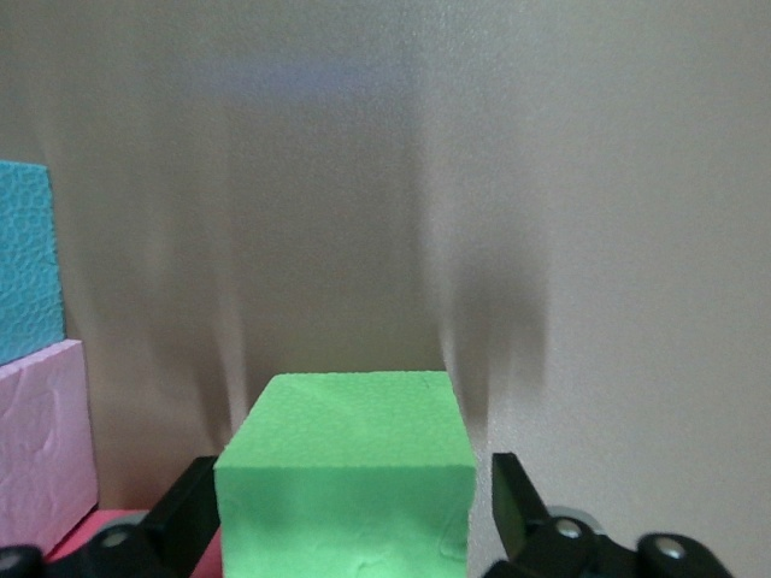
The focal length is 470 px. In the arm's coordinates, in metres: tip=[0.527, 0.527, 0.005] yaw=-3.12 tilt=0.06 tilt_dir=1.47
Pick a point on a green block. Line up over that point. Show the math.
Green block: pixel (345, 481)
Spot straight below the gripper: (357, 460)
Offset right in the picture: about 0.002 m
Offset up in the picture: about 0.026 m (as if seen from straight overhead; perspective puts the point's pixel below the landing spot)
Picture right, in the arm's axes = (cos(yaw), sin(yaw)) = (cos(-3.12), sin(-3.12)) = (-1.000, -0.022)
Picture up, in the arm's axes = (-sin(yaw), cos(yaw)) = (0.022, -1.000)
Move = offset right * picture right + offset up * picture up = 0.002 * (-1.000, -0.022) + 0.026 * (0.022, -1.000) = (-0.001, -0.026) m
Target = tip + move = (0.527, 0.527) + (-0.001, -0.026) = (0.526, 0.501) m
Distance to move = sqrt((-0.001)^2 + (-0.026)^2) = 0.026 m
Lined up before moving (within 0.02 m)? 0.026 >= 0.02, so no
